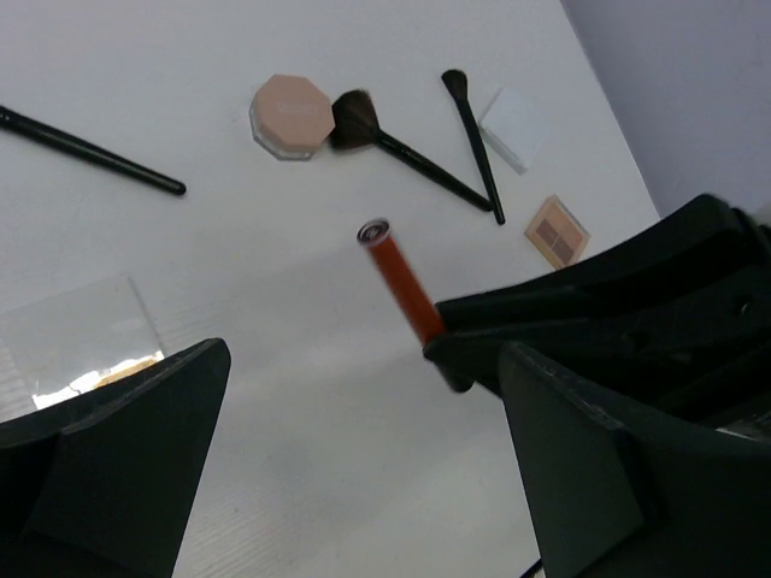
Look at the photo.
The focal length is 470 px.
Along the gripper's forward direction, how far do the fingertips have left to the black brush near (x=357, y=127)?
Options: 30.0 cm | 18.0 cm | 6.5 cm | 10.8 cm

30.0 cm

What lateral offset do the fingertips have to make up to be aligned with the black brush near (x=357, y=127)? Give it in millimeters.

Left: 17 mm

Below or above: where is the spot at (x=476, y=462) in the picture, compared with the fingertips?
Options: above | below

below

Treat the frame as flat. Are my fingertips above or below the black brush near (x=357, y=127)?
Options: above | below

below

